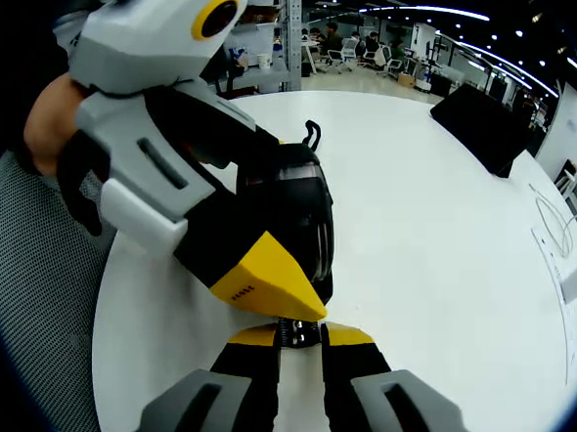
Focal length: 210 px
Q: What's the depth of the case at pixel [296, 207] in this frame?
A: Close to 3 inches.
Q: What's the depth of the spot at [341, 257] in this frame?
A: Close to 6 inches.
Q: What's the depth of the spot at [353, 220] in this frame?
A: Close to 7 inches.
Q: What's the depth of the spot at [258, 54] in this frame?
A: Close to 34 inches.
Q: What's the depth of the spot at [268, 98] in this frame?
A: Close to 16 inches.
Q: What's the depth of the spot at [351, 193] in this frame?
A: Close to 8 inches.
